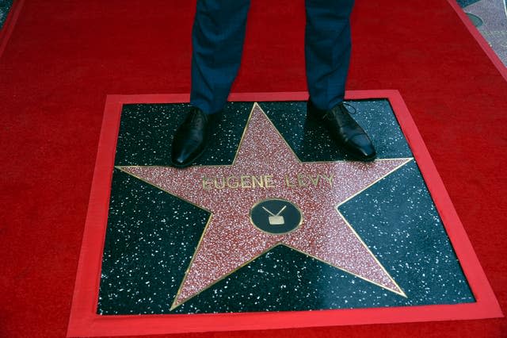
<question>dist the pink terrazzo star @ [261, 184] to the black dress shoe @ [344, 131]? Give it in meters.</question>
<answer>0.30</answer>
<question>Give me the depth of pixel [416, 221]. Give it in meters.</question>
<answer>2.13</answer>
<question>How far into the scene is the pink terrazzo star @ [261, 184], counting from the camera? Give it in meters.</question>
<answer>2.21</answer>
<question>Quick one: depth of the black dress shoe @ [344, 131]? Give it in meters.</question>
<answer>2.29</answer>
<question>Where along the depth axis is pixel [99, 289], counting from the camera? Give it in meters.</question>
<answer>1.93</answer>
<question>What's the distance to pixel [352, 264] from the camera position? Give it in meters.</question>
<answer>2.01</answer>
